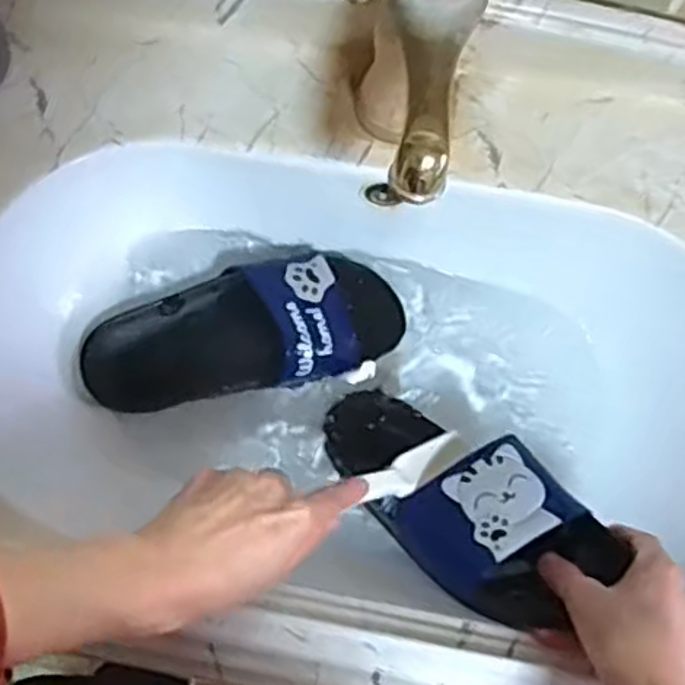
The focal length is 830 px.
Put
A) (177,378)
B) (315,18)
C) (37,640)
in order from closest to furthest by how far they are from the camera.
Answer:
(37,640) → (315,18) → (177,378)

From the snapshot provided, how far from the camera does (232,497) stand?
440 mm

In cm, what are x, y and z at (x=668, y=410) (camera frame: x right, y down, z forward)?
(23.5, 4.9, 64.0)

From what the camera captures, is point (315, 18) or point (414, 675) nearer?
point (414, 675)

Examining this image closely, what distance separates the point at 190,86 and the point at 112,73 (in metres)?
0.060

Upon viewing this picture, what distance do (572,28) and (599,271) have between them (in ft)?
0.605

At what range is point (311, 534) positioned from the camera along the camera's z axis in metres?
0.453

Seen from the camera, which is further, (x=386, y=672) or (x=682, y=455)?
(x=682, y=455)

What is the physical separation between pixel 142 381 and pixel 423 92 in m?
0.318

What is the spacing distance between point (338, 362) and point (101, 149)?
0.782 feet

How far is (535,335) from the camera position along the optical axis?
698 millimetres

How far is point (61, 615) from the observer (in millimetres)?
367

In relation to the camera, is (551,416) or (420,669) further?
(551,416)

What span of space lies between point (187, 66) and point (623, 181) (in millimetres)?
325

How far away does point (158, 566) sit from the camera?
1.315ft

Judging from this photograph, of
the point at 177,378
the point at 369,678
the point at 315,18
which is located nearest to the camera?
the point at 369,678

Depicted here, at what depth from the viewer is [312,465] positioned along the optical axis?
64.3 centimetres

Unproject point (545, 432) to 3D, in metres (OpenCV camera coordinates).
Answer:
(0.156, 0.070, 0.675)

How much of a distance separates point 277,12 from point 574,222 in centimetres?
27.7

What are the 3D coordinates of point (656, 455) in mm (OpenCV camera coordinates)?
(226, 82, 637)

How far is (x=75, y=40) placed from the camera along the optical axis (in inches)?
23.19

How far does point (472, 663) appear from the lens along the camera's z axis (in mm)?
497

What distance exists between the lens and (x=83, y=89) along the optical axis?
59.2cm
